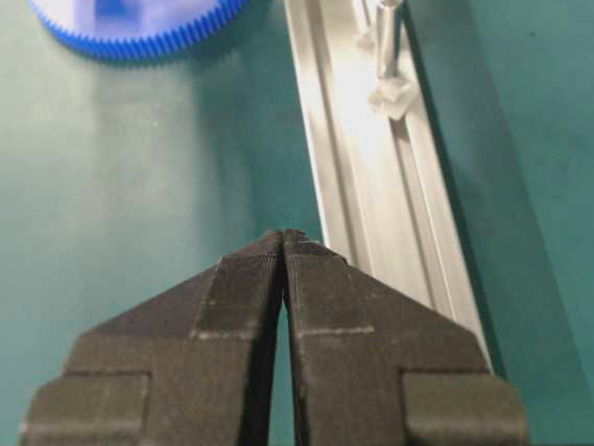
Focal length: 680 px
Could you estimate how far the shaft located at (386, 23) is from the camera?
29.7 cm

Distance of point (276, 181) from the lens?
34.9 cm

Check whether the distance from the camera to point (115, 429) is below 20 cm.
yes

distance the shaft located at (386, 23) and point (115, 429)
25.5 cm

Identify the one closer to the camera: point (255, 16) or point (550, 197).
point (550, 197)

